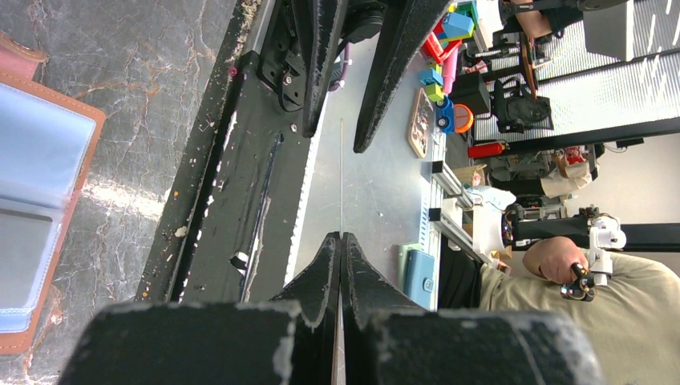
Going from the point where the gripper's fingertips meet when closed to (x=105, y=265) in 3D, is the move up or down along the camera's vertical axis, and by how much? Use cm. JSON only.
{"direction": "down", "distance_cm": 3.3}

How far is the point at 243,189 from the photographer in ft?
1.14

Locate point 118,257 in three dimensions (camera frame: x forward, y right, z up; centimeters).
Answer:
(25.1, -16.6, -4.6)

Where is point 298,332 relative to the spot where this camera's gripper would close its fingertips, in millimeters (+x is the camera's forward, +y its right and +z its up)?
(-112, -3, 3)

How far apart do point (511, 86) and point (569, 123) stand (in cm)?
70.4

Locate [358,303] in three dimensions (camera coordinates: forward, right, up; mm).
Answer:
(72, 3, -23)

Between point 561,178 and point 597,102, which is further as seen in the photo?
point 561,178

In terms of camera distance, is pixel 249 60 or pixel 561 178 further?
pixel 561 178

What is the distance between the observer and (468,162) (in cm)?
407.3

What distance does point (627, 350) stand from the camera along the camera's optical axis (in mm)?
727

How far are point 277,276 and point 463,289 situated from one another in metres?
0.79

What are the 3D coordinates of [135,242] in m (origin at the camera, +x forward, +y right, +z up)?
(0.261, -0.160, -0.037)

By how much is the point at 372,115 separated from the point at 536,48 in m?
4.03

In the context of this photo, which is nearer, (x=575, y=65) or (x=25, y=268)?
(x=25, y=268)

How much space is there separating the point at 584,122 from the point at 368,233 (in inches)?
152.92

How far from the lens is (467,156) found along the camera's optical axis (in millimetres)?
4068

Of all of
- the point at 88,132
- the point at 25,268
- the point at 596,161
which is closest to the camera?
the point at 25,268

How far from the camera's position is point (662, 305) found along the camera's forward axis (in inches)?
28.54

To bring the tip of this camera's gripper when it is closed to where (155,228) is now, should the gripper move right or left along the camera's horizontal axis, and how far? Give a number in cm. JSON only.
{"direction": "left", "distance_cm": 14.8}

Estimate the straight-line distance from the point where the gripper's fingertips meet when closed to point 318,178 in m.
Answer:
0.30

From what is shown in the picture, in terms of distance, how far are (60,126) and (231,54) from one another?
0.592ft

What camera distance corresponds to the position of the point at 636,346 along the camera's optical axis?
722mm

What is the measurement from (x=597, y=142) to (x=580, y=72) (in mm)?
721

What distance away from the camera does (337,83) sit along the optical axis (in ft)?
1.62

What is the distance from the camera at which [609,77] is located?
335.4cm

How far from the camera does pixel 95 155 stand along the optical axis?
244 millimetres

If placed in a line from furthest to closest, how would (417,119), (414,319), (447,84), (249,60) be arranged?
(447,84) > (417,119) > (249,60) > (414,319)
